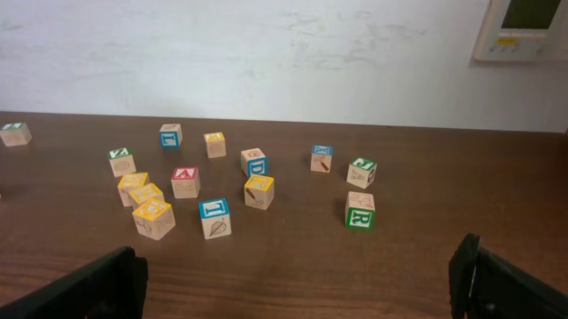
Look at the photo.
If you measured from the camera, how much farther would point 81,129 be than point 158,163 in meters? 0.100
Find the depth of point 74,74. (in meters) 0.592
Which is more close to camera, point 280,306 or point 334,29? point 280,306
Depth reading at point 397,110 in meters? 0.601
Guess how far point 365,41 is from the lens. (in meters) 0.536
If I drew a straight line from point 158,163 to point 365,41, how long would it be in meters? 0.419
